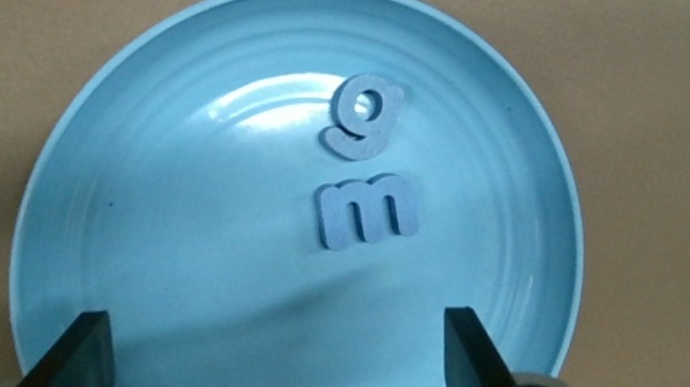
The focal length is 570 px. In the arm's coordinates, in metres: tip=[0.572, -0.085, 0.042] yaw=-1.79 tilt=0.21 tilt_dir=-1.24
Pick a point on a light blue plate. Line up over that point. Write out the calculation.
Light blue plate: pixel (265, 342)
Spot straight below the gripper: (264, 274)
Error right in the image ≈ -0.001 m
Error up in the image ≈ -0.025 m
Image right, in the arm's axes = (cos(yaw), sin(yaw)) = (cos(-1.79), sin(-1.79)) = (-0.217, -0.976)
Image up, in the arm's axes = (-sin(yaw), cos(yaw)) = (0.976, -0.217)
Move = error right · image right + error up · image up = -0.001 · (-0.217, -0.976) + (-0.025) · (0.976, -0.217) = (-0.024, 0.006) m
New position = tip + move = (0.572, -0.085) + (-0.024, 0.006) = (0.548, -0.079) m
Length of the move = √((-0.024)² + 0.006²) = 0.025 m
Lined up to begin with (within 0.02 m)? 0.025 ≥ 0.02, so no
